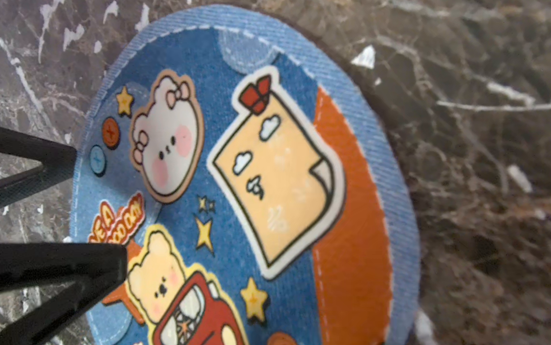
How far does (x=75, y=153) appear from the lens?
17.7 cm

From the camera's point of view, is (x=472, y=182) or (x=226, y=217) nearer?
(x=472, y=182)

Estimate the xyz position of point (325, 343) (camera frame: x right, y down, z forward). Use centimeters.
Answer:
(1.7, 5.2, 10.9)

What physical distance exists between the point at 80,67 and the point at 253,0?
0.11 m

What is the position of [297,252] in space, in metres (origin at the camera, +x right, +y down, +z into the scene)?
(0.008, 0.025, 0.111)

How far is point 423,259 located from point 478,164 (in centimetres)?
2.9

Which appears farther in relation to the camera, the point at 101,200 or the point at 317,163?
the point at 101,200

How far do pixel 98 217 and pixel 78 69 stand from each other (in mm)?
72

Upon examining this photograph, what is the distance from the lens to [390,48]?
9.1 cm

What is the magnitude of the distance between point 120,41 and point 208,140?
7.1cm

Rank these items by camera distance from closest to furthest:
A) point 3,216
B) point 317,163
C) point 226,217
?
point 317,163 < point 226,217 < point 3,216

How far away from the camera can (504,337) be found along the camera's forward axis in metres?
0.08

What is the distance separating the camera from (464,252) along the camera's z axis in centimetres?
8.6

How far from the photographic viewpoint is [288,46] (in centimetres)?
10.6

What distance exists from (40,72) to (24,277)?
0.14 metres

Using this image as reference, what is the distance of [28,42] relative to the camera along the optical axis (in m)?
0.20

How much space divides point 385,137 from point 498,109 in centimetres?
2.9

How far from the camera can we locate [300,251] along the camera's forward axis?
111 mm

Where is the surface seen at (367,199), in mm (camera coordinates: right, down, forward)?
(28, 7, 97)

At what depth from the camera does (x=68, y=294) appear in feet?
0.38

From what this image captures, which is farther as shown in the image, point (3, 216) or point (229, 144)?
point (3, 216)

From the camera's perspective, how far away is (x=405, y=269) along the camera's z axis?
0.306 ft

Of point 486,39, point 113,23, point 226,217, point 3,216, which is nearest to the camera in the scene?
point 486,39
